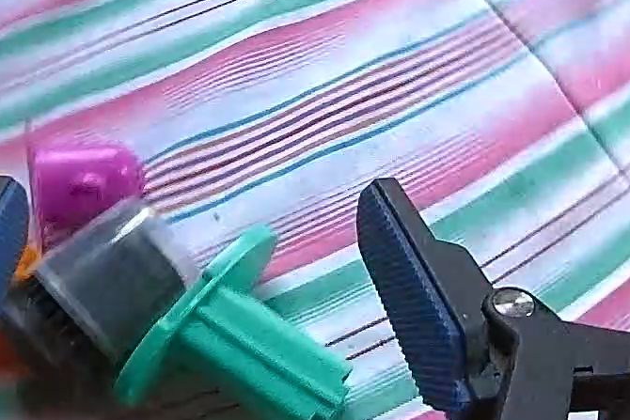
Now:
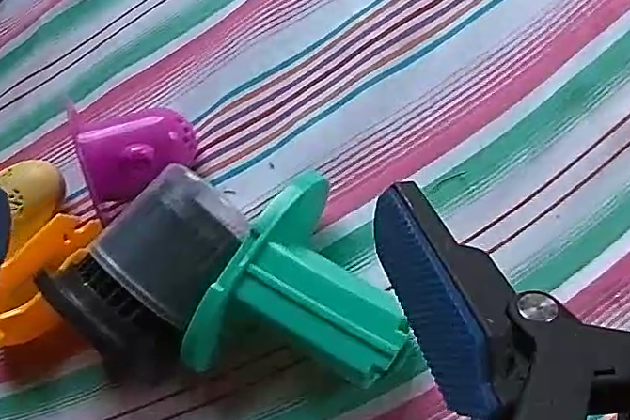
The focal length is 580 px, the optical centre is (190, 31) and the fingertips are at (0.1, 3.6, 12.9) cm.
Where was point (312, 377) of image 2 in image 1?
out of view
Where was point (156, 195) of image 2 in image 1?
[110, 225]
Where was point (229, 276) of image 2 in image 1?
[178, 315]
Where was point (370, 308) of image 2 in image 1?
[315, 359]
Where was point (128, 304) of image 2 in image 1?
[69, 330]
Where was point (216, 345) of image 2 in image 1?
[152, 382]
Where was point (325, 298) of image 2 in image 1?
[271, 345]
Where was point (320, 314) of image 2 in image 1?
[264, 360]
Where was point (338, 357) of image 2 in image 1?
[278, 403]
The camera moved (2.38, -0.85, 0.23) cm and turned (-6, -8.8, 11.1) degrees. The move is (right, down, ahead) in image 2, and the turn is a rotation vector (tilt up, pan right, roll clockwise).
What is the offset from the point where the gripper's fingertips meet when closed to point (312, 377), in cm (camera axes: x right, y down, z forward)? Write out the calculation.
Match in image 1: out of view, so can't triangulate
Depth ≈ 16.3 cm
Right of the camera ≈ 4.0 cm
Down from the camera ≈ 11.4 cm
Offset = (right, down, depth) - fingertips = (4.0, 11.4, 16.3) - (0.1, 3.6, 12.9) = (3.9, 7.8, 3.4) cm
Would closing now pinch that exact spot? no
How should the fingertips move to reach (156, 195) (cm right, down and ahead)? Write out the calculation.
Match in image 1: (110, 225)
Lens distortion: small
With the camera's turn undone = (110, 225) rotated by (6, 8.8, -11.1) degrees = (232, 162)
Shift in x = 232 - 156 = 76 px
Pixels from centre = 232 - 190 = 42 px
Depth = (focal length · move right - pixels from centre · move ahead) / shift = (580 · 2.38 - 42 · 0.23) / 76 = (1380.4 - 9.66) / 76 = 1370.74 / 76 = 18.0 cm
Right of the camera ≈ -1.1 cm
Down from the camera ≈ 5.3 cm
Offset = (right, down, depth) - fingertips = (-1.1, 5.3, 18.0) - (0.1, 3.6, 12.9) = (-1.2, 1.7, 5.1) cm
Would closing now pinch that exact spot? no
